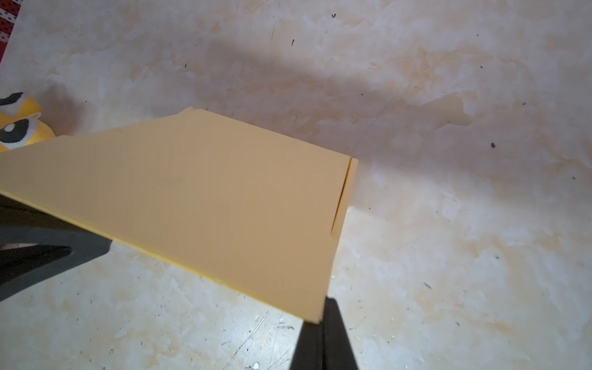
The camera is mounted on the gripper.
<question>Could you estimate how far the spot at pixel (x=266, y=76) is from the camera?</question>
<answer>Estimated at 25.8 cm.</answer>
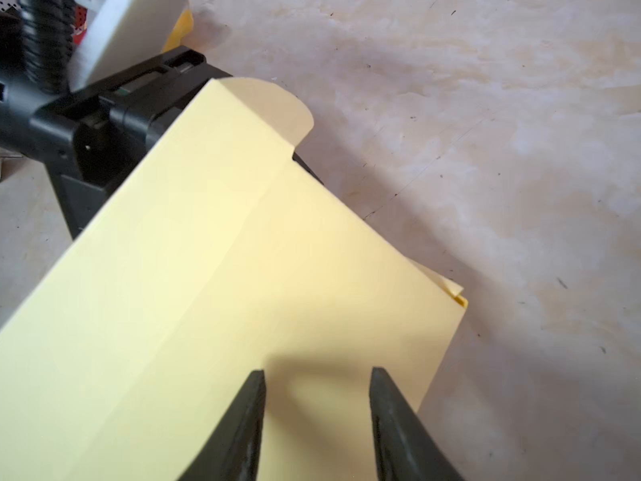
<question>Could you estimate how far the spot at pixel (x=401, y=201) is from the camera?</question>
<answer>Estimated at 19.8 cm.</answer>
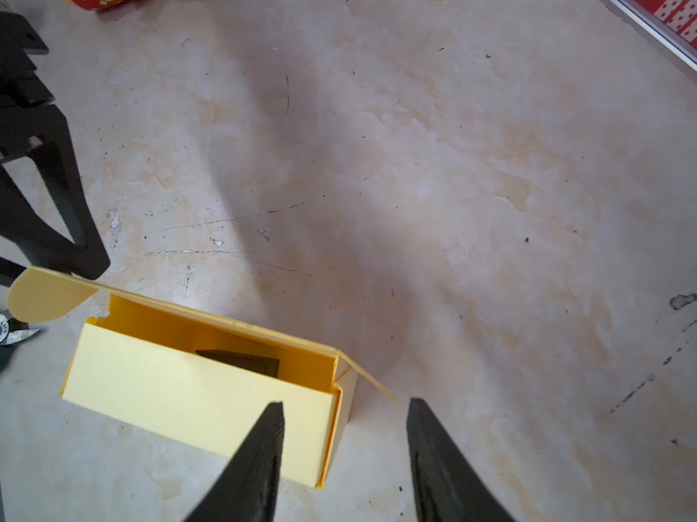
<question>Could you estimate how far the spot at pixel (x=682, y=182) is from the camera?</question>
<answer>Estimated at 25.3 cm.</answer>
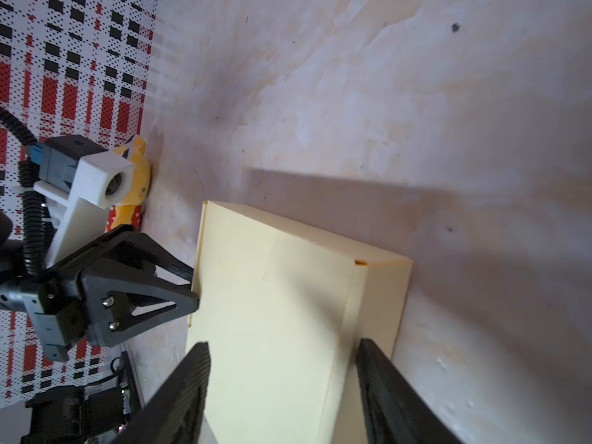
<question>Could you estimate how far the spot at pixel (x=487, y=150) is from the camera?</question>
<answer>Estimated at 10.6 cm.</answer>
